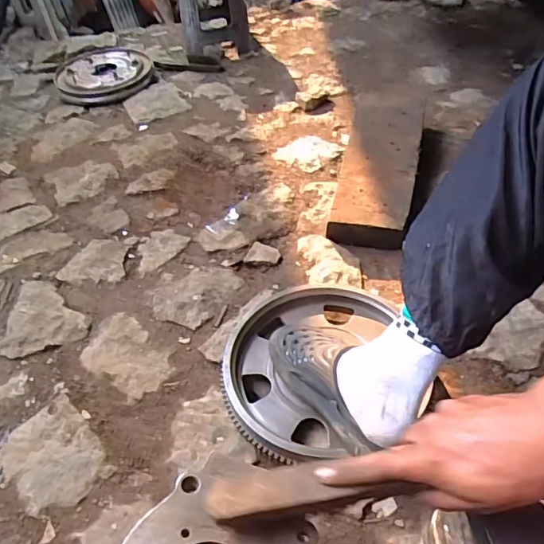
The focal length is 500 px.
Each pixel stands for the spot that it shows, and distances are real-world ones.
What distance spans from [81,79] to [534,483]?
5.092 ft

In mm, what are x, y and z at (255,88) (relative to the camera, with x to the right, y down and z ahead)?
(-51, -553, 1525)

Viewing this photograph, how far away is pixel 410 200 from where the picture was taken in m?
1.01

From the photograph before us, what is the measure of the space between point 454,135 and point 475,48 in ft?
1.70

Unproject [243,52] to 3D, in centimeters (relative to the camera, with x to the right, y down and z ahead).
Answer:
(-9.4, -71.9, 165.2)

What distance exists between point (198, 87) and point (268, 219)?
2.158ft

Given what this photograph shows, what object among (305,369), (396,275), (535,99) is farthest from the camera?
(396,275)

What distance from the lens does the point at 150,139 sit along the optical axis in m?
1.34

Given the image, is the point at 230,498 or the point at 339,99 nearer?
the point at 230,498

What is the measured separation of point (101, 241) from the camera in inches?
41.92

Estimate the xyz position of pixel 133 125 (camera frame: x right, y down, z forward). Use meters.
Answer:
(-0.384, -0.406, 1.395)

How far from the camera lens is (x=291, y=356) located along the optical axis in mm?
725

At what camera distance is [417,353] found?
592 mm

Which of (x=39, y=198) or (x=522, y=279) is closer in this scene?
(x=522, y=279)

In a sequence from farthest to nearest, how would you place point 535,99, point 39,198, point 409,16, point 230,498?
point 409,16
point 39,198
point 535,99
point 230,498

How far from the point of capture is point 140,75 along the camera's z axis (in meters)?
1.53

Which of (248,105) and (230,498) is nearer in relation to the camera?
(230,498)

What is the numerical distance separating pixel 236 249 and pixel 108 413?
416 millimetres

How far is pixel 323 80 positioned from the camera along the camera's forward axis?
1.53 metres

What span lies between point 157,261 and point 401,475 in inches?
29.14

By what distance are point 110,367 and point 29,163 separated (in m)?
0.70

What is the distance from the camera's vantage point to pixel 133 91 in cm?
149.6

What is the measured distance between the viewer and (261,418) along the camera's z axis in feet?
2.35
